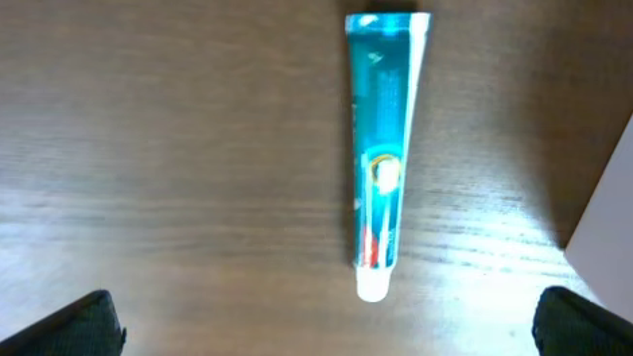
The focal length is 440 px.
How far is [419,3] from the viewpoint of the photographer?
0.604ft

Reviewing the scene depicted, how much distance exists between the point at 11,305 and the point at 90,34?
0.572 feet

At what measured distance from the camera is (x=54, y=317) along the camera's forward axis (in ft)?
0.267

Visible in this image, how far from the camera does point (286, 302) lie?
263mm

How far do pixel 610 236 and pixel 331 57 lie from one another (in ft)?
0.527

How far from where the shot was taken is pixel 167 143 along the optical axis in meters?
0.216

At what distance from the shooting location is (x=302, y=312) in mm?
267

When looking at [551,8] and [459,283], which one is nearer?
[551,8]

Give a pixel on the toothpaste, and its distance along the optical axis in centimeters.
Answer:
(381, 144), 19.6 centimeters

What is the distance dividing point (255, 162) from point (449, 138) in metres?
0.097

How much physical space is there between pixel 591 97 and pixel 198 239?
213mm

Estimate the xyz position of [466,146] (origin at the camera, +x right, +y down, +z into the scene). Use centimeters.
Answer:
(7.5, -1.6, 21.5)

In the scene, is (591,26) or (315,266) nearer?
(591,26)

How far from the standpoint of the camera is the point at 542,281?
0.838 feet

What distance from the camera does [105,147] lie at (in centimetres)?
21.7

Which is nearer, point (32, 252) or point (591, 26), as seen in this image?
point (591, 26)

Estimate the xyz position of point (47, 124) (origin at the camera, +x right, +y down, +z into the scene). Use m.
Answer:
(-0.128, -0.025, 0.211)

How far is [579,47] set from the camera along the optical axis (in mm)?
192
